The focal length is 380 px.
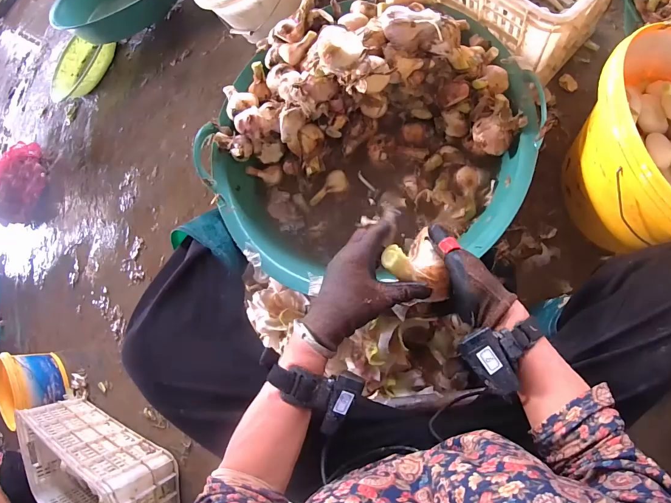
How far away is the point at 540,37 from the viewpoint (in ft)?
1.470

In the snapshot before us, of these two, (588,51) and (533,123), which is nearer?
(533,123)

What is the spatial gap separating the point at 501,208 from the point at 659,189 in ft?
0.835

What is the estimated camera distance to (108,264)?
1009 millimetres

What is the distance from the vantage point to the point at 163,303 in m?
0.453

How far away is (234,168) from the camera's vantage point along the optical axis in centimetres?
67.1

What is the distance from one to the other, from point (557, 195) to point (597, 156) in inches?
8.80

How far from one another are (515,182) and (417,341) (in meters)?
0.304

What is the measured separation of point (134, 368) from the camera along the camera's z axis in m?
0.410

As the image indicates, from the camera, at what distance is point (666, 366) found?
0.841 ft

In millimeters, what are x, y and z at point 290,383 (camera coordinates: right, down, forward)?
(-47, 126, 348)

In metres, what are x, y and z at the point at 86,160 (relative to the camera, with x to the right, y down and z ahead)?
(-0.899, -0.334, 1.092)

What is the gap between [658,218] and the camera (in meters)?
0.311

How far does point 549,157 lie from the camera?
626 mm

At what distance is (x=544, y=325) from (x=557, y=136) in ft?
1.376

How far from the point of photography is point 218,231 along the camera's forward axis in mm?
616

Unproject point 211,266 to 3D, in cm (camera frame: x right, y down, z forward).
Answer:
(-18.4, 2.0, 53.5)

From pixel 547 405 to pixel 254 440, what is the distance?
29.0cm

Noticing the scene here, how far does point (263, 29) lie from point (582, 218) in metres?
0.794
